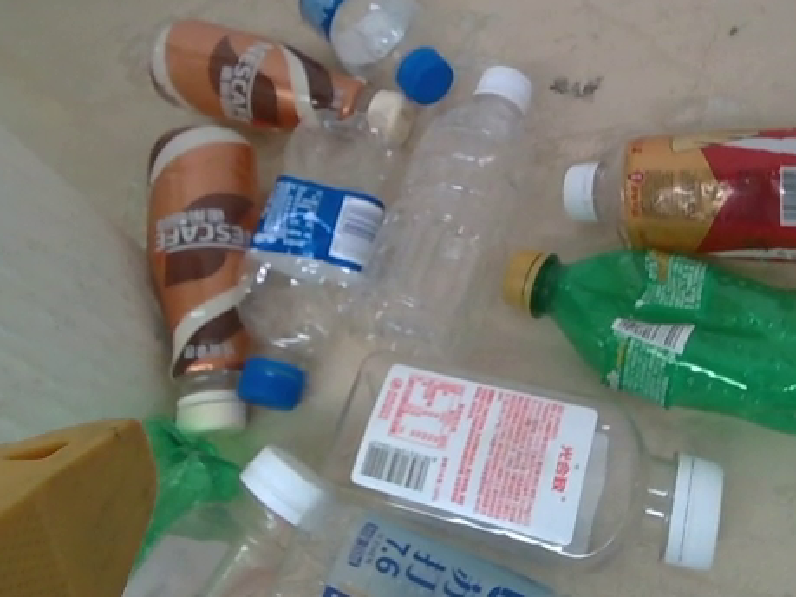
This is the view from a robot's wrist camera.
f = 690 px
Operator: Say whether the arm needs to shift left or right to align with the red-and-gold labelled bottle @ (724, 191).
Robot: Right
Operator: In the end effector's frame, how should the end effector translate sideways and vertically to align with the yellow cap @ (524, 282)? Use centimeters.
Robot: Right by 1.5 centimeters / down by 10.4 centimeters
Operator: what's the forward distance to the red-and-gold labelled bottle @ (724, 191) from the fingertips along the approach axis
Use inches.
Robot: 7.8 inches
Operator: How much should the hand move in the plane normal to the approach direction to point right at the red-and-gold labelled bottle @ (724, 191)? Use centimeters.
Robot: Right by 10.0 centimeters / down by 5.4 centimeters
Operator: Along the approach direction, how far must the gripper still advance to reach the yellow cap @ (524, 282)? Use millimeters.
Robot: 204 millimeters
